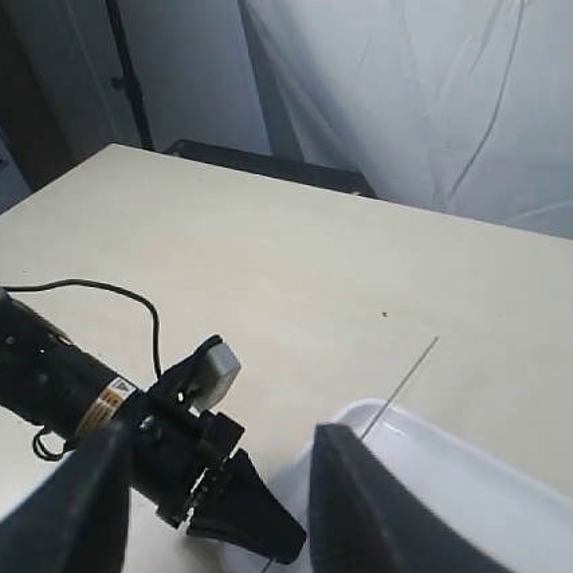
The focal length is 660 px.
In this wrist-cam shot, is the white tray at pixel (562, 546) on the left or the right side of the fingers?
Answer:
Right, that's it.
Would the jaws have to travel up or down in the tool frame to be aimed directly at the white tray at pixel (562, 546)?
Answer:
Move down.
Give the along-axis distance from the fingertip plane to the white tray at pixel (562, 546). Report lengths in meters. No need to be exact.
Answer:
Around 0.25 meters to go.
